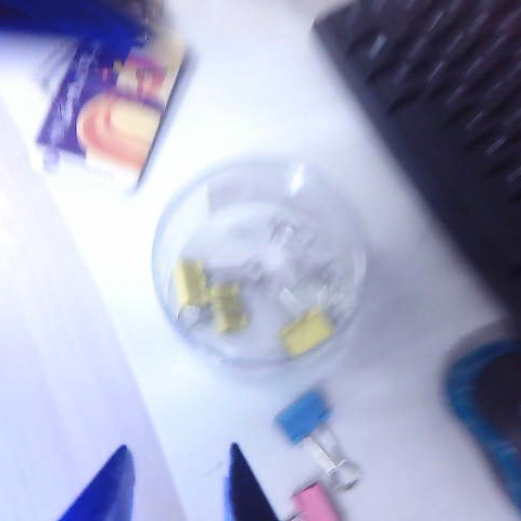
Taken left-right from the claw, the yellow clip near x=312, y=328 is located 0.05 m to the right.
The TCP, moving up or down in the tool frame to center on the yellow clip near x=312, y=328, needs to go 0.09 m down.
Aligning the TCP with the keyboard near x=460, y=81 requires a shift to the right.
